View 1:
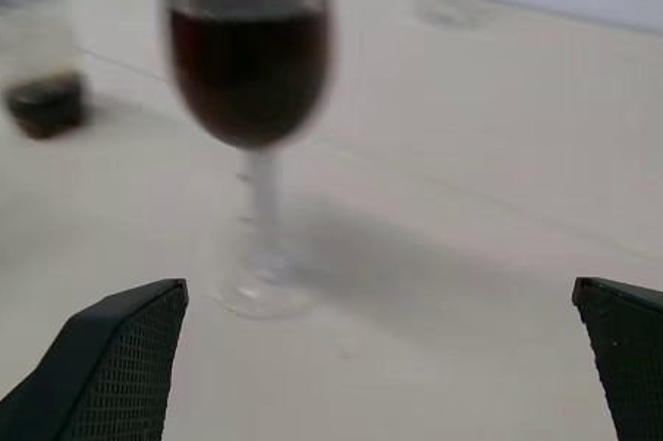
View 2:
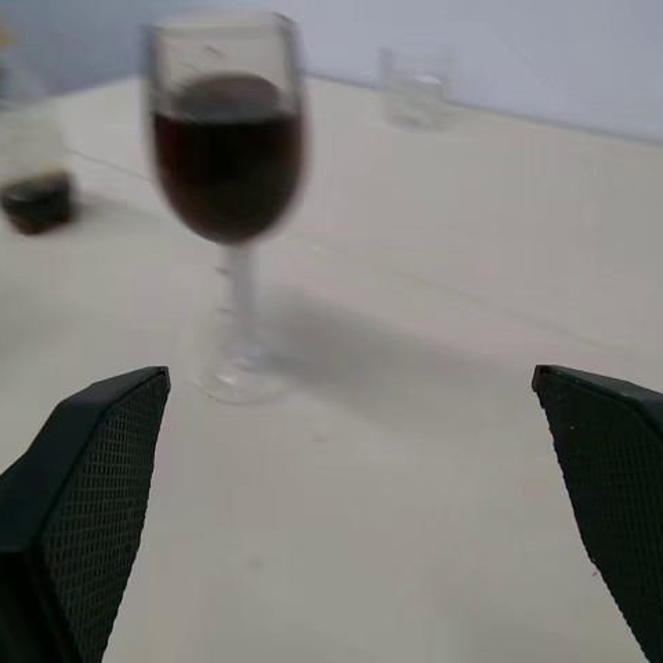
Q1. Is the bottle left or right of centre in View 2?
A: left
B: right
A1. A

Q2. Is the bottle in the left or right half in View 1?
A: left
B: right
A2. A

